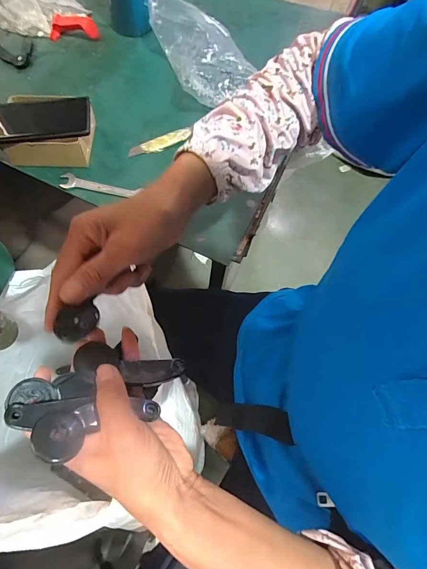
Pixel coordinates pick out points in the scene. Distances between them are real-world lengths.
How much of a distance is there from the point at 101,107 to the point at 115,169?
0.133 metres

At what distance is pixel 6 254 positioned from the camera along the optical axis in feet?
1.290

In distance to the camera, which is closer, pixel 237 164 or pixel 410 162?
pixel 410 162

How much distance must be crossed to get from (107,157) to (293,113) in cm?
33.6

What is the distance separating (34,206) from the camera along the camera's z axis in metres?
1.213

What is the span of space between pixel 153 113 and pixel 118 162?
0.131m

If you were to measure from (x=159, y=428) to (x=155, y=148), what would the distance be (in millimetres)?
452

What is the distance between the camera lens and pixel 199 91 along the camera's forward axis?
1.988 ft

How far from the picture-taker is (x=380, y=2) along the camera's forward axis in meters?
1.380

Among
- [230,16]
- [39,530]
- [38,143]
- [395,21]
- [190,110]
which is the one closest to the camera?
[395,21]

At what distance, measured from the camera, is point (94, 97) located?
59.3 cm

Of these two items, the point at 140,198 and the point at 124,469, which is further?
the point at 140,198

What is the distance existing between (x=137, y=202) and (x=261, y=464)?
34.8 cm

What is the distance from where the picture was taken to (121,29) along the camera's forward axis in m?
0.644

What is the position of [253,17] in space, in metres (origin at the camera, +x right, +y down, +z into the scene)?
(0.082, -0.591, 0.776)

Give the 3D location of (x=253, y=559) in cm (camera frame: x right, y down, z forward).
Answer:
(2.5, 18.6, 24.4)

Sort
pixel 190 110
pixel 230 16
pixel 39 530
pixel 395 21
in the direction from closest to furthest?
pixel 395 21 < pixel 39 530 < pixel 190 110 < pixel 230 16

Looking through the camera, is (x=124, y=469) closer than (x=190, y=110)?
Yes

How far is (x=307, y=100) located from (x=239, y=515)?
34.6 cm

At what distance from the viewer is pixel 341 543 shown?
281 mm

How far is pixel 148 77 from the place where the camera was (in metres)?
0.644

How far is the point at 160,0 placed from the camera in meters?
0.591

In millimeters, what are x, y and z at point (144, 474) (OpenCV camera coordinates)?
(-48, 126, 230)
